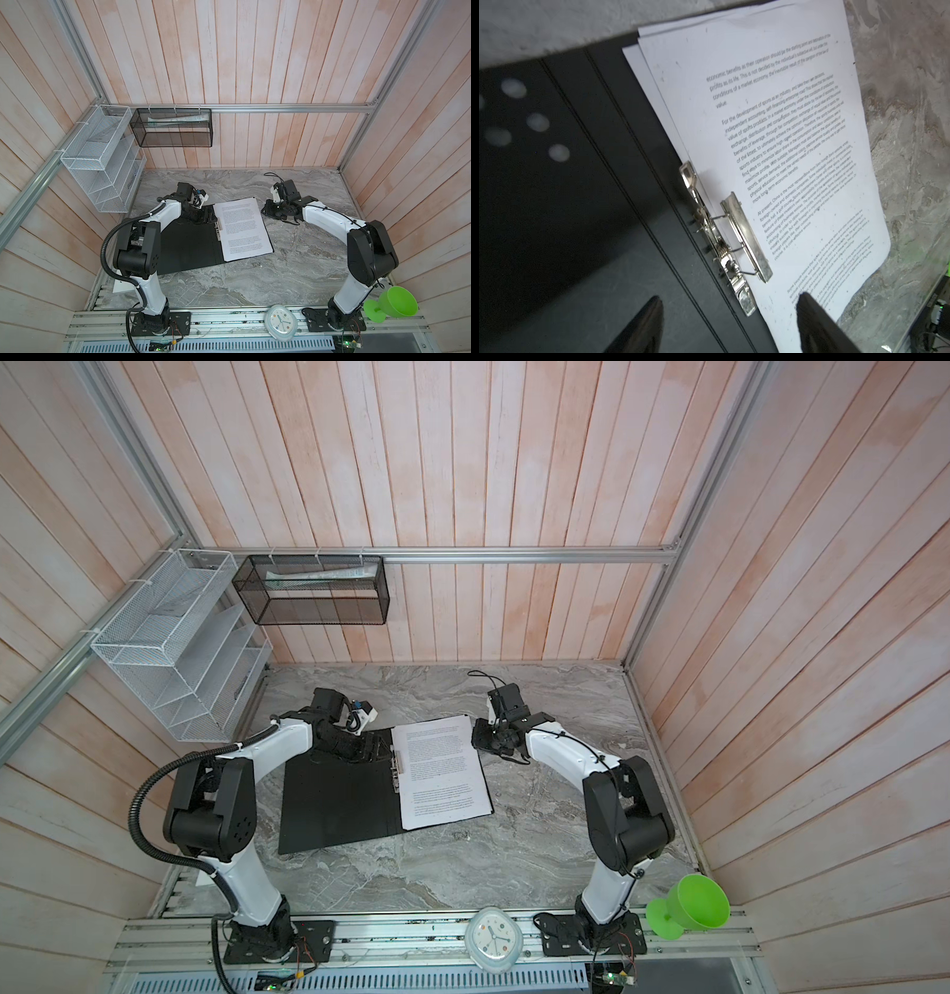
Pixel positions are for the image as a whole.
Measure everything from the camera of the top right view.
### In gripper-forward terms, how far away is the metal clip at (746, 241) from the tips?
4.7 centimeters.

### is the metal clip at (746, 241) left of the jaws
No.

